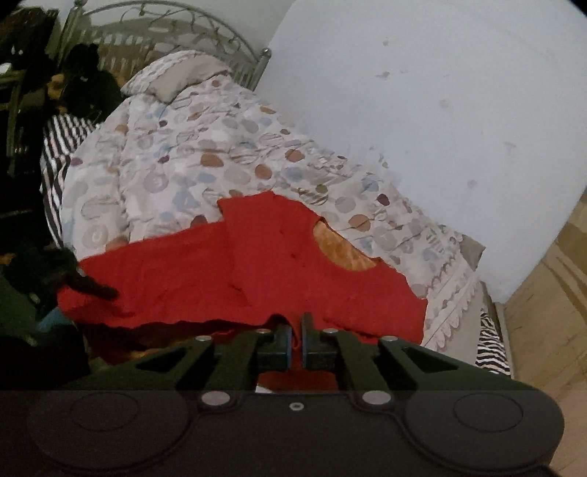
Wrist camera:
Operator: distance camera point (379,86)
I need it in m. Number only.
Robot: 1.38
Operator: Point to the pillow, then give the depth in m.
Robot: (173,77), 0.84m
